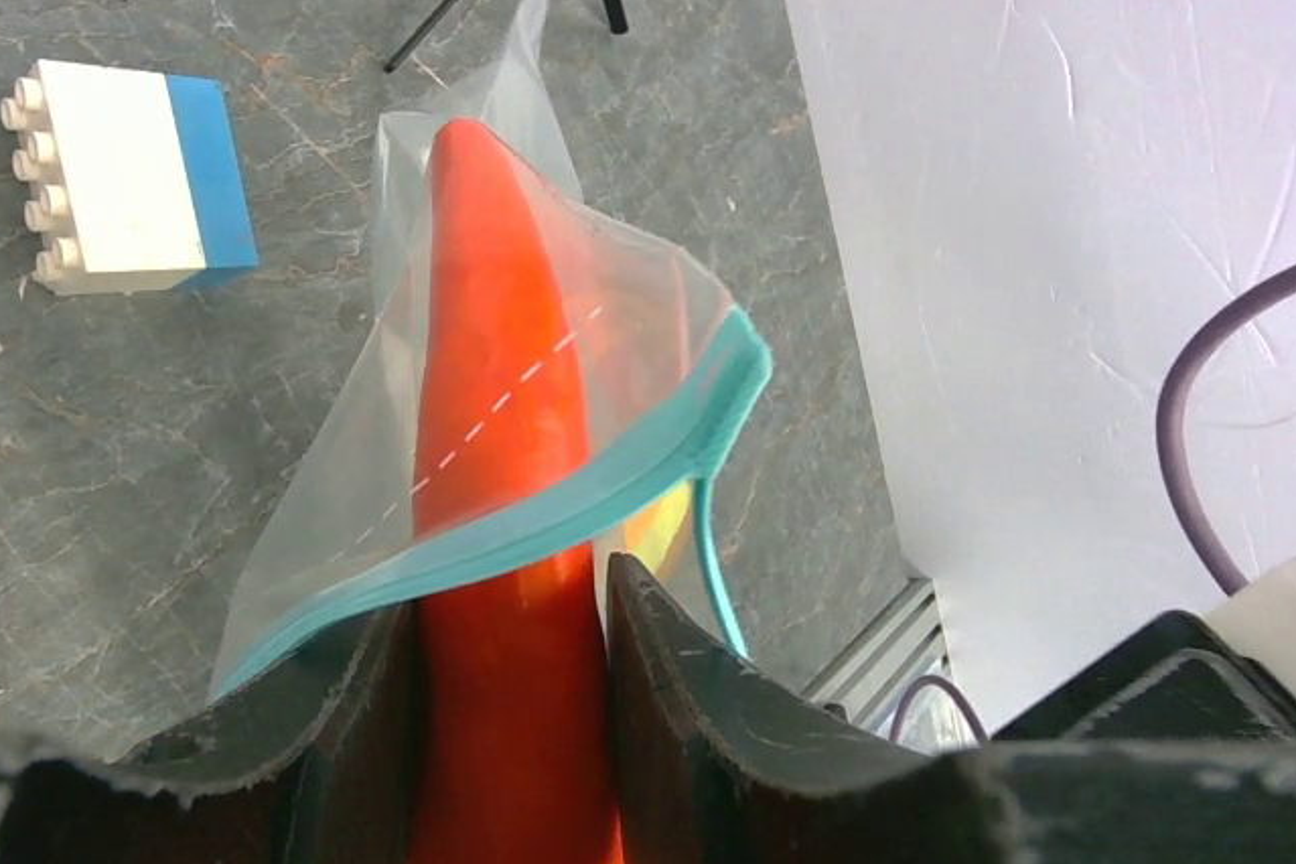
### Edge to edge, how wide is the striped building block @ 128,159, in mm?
65

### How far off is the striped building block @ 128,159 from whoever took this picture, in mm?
272

